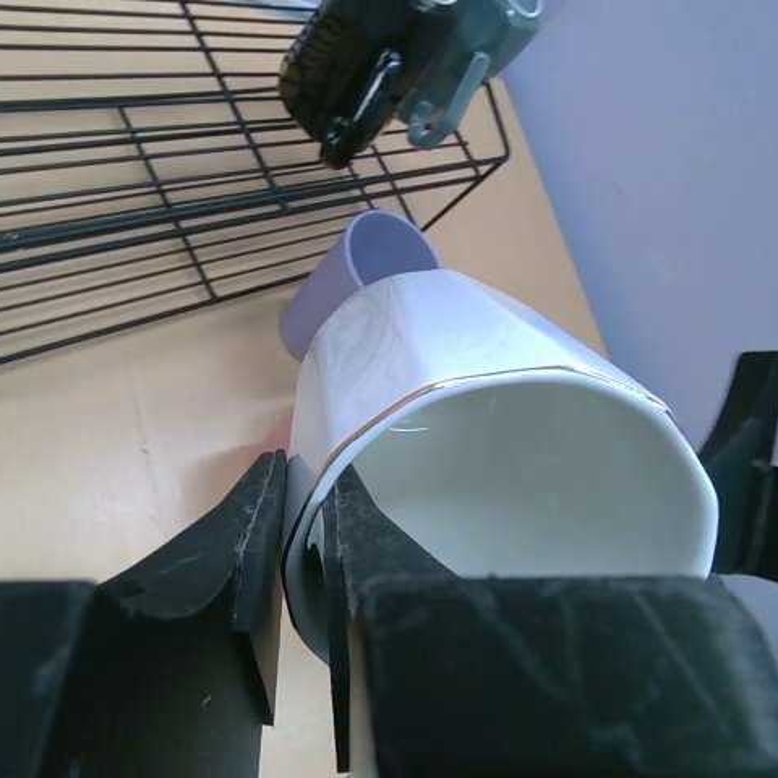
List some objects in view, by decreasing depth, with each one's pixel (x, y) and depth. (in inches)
purple cup: [375, 245]; 19.2 in
gray mug: [490, 34]; 16.3 in
dark green mug: [347, 73]; 15.1 in

